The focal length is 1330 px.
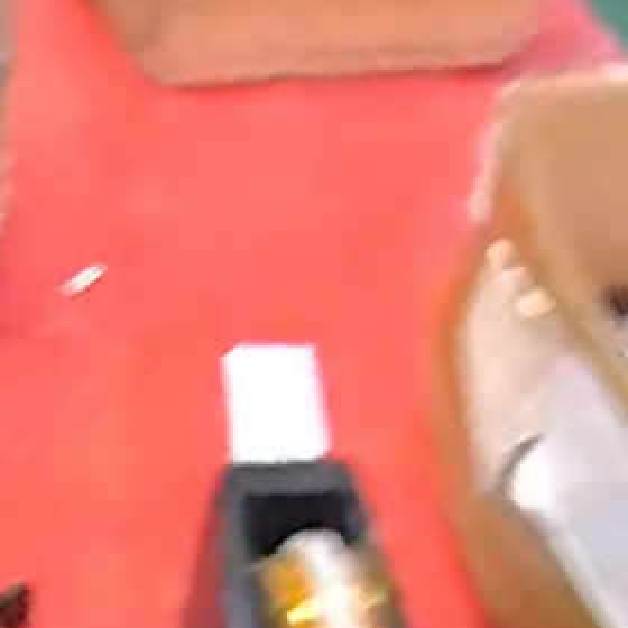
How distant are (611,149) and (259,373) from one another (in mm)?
214

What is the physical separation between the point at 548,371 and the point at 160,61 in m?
0.521

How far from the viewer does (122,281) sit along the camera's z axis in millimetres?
780

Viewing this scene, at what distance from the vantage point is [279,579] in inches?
18.45

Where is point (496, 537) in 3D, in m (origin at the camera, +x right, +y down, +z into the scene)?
(0.074, 0.090, 0.546)

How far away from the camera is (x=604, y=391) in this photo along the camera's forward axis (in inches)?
19.00

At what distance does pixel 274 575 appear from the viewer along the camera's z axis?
1.547 feet

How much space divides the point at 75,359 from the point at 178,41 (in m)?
0.310

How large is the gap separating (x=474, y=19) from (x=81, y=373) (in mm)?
448

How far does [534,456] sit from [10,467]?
261mm

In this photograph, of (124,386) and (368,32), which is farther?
(368,32)

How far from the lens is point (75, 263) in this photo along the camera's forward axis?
77.6 centimetres

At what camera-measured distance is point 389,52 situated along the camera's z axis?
99.9 centimetres

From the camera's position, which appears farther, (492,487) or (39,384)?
(39,384)

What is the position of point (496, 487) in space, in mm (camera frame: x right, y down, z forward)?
(74, 70, 545)

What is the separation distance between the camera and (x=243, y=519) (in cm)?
51.4

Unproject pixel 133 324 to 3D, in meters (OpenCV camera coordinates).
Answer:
(-0.104, 0.006, 0.760)

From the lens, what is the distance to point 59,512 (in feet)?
2.056

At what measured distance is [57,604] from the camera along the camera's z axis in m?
0.578

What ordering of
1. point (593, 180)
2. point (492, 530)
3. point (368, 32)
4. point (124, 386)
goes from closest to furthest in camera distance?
point (492, 530) → point (593, 180) → point (124, 386) → point (368, 32)

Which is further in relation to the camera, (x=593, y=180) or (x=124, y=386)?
(x=124, y=386)

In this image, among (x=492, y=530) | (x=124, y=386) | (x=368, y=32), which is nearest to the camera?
(x=492, y=530)

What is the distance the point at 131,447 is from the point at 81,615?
12.2 centimetres
